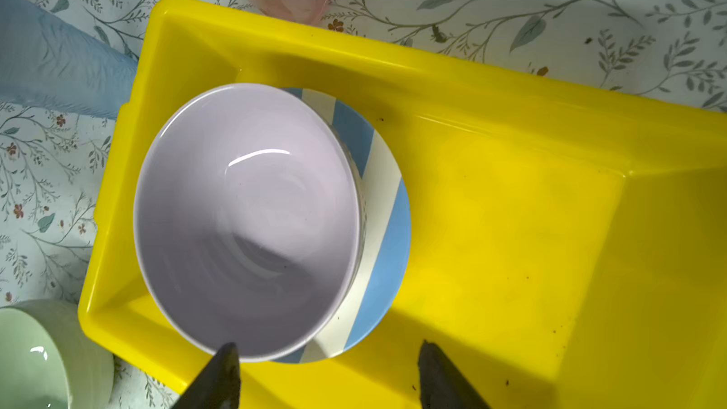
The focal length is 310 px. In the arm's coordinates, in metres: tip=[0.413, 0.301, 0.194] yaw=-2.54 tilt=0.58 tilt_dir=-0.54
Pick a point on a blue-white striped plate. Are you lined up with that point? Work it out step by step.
Blue-white striped plate: at (366, 303)
Spot straight below the gripper: (377, 270)
Error right in the picture ≈ -0.008 m
Error up in the picture ≈ -0.022 m
Picture right, in the arm's axes = (cos(yaw), sin(yaw)) = (cos(-2.54), sin(-2.54)) = (-0.824, -0.566)
Picture up, in the arm's axes = (-sin(yaw), cos(yaw)) = (0.566, -0.824)
Move = error right × picture right + error up × picture up = -0.008 × (-0.824, -0.566) + (-0.022) × (0.566, -0.824) = (-0.006, 0.023) m
Goal = tip + move = (0.413, 0.301) + (-0.006, 0.023) = (0.407, 0.324) m
Length of the move = √((-0.006)² + 0.023²) = 0.024 m
Lined up (within 0.02 m)? 0.024 ≥ 0.02, so no
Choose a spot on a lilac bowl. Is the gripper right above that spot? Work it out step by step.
Lilac bowl: at (249, 207)
Spot straight below the gripper: (377, 270)
Error right in the picture ≈ -0.100 m
Error up in the picture ≈ 0.044 m
Picture right, in the arm's axes = (cos(yaw), sin(yaw)) = (cos(-2.54), sin(-2.54)) = (-0.824, -0.566)
Picture up, in the arm's axes = (-sin(yaw), cos(yaw)) = (0.566, -0.824)
Move = error right × picture right + error up × picture up = -0.100 × (-0.824, -0.566) + 0.044 × (0.566, -0.824) = (0.107, 0.020) m
Goal = tip + move = (0.413, 0.301) + (0.107, 0.020) = (0.520, 0.321) m
Length of the move = √(0.107² + 0.020²) = 0.109 m
Lined up (within 0.02 m)? 0.109 ≥ 0.02, so no
